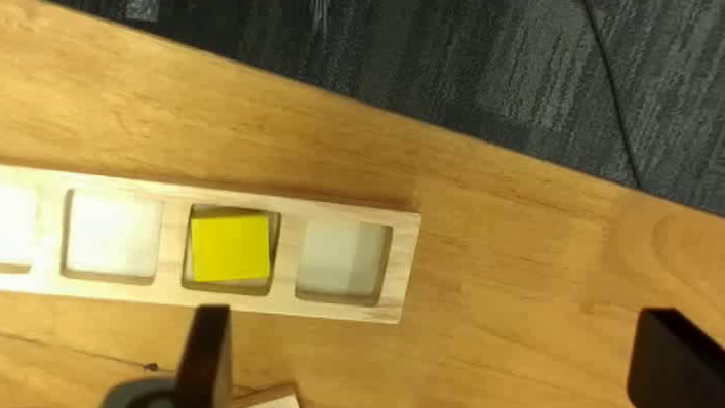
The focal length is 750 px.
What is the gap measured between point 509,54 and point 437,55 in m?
0.12

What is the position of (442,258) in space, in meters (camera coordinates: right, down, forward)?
(0.036, 0.026, 0.353)

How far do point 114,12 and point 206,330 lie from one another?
108.3cm

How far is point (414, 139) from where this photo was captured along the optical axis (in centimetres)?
33.6

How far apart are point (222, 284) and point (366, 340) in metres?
0.07

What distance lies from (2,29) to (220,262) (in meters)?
0.13

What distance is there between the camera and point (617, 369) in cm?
38.8

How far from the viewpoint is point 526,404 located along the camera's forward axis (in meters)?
0.38

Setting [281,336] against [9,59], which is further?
[281,336]

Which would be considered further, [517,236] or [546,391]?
[546,391]

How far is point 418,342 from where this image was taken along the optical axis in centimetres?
36.0

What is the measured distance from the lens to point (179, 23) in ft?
3.76

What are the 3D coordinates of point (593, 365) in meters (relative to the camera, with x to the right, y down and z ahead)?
(0.114, 0.081, 0.384)

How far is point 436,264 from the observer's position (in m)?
0.35

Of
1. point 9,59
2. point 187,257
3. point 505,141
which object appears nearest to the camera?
point 9,59

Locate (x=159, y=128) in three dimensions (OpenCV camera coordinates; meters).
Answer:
(-0.085, -0.031, 0.309)

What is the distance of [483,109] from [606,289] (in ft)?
3.10

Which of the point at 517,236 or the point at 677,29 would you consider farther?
the point at 677,29

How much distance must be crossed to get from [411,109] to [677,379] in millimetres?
1136

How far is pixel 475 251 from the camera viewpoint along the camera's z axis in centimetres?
35.5

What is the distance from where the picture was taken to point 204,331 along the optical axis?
0.456ft

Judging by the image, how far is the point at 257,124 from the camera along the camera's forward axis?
1.046ft

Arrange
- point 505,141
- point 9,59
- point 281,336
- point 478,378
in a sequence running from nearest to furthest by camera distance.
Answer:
point 9,59
point 281,336
point 478,378
point 505,141
